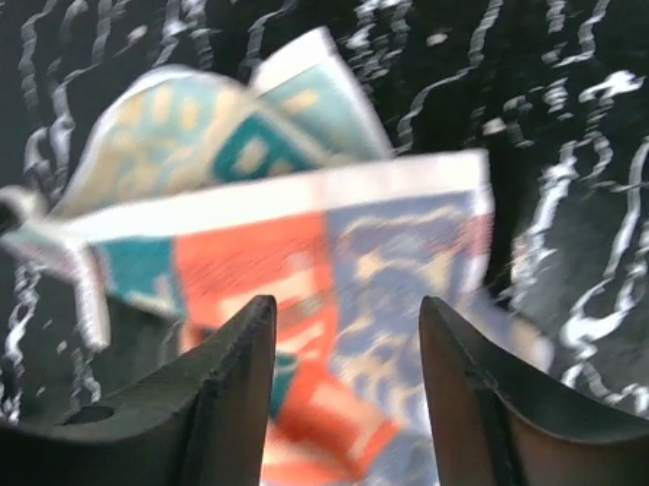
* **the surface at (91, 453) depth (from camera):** 4.7 cm
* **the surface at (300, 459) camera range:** 23.5 cm
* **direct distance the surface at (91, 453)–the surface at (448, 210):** 19.4 cm
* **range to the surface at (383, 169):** 22.8 cm
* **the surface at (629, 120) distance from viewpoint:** 24.0 cm
